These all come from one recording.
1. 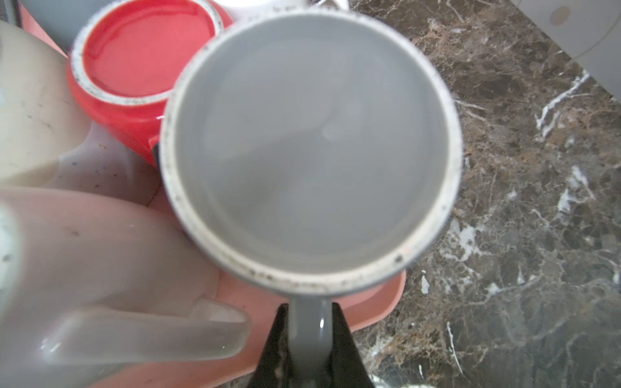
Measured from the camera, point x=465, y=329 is 14.7 centimeters away.
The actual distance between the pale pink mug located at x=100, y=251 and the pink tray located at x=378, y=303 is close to 14.4 centimeters.
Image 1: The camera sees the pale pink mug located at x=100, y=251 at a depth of 7.4 centimeters.
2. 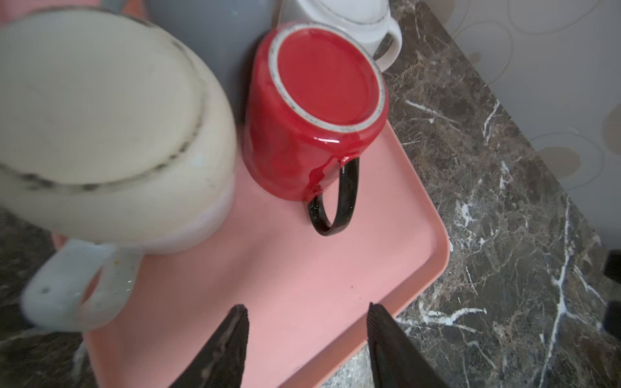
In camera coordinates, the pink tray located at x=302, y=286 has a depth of 16.8 centimeters.
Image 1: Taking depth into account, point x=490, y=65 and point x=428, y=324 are 23.5 centimeters apart.
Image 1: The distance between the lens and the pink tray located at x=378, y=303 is 14.2 centimeters.
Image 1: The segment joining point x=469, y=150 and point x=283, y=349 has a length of 20.6 centimeters.
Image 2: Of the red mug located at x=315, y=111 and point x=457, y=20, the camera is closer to the red mug located at x=315, y=111.
